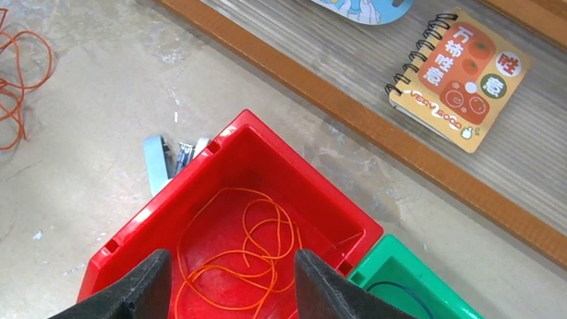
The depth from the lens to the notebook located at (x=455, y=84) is 0.319 metres.
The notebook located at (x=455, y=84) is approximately 0.082 metres in width.
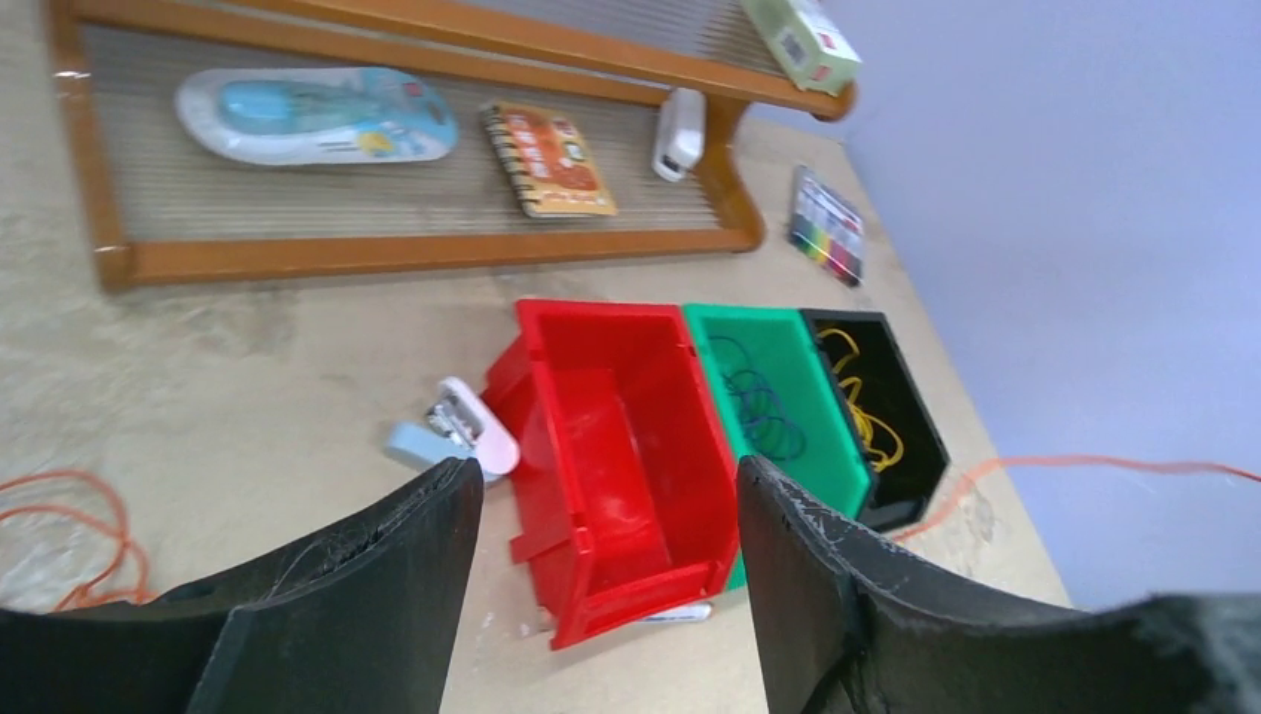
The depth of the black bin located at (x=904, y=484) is 0.545 metres.
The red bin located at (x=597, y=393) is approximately 0.129 metres in width.
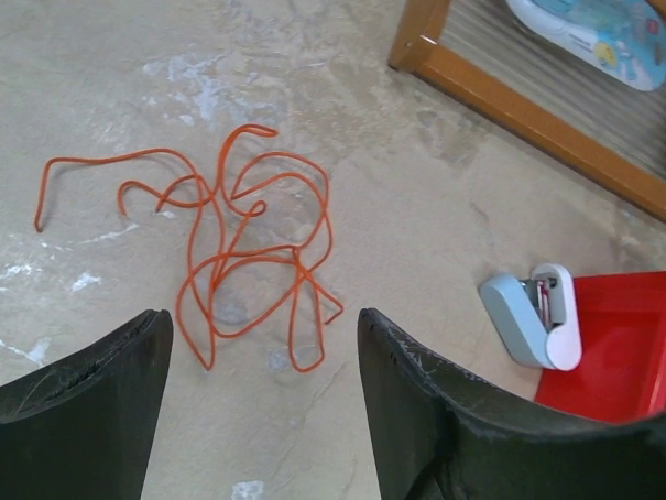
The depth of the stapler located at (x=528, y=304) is 0.286 metres.
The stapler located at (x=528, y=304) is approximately 0.049 metres in width.
